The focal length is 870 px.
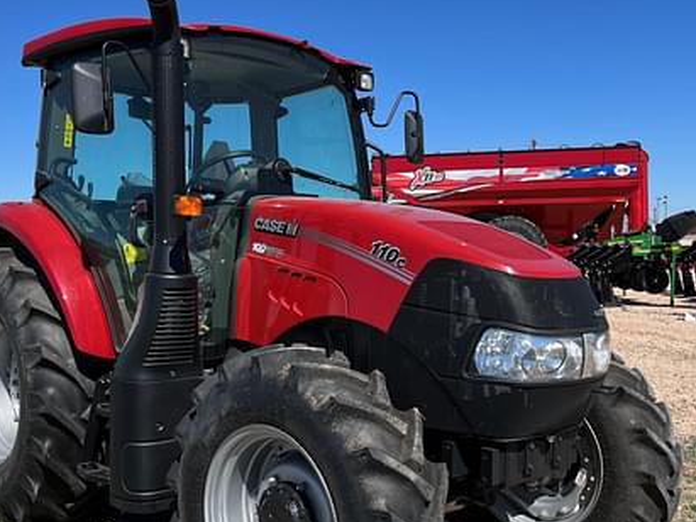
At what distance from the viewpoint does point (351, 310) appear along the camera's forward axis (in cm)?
314

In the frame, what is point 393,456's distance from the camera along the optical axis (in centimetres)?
263

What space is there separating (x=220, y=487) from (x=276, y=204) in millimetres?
1173

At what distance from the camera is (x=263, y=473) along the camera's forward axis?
3.11 meters

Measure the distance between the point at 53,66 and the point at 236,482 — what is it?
100 inches

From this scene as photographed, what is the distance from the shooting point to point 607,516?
363cm

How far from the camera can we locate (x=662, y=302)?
17.6m

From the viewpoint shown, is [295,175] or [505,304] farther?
[295,175]

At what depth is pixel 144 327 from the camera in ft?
11.3

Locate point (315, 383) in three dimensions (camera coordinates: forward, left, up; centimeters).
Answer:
(279, 10, -40)

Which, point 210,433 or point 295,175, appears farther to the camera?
point 295,175

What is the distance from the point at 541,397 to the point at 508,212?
14.4 meters

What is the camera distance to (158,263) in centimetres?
348

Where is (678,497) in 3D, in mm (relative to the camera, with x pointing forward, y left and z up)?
(3670, -1378, -990)

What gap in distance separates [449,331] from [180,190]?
1.28 meters

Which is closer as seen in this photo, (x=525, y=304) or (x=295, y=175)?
(x=525, y=304)

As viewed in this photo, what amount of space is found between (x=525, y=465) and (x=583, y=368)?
0.39 meters

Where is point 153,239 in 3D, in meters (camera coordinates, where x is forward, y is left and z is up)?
(3.61, 0.82, 0.09)

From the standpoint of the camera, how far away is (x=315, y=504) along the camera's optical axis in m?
2.93

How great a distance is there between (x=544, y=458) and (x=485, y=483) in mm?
229

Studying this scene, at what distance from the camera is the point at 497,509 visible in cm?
394
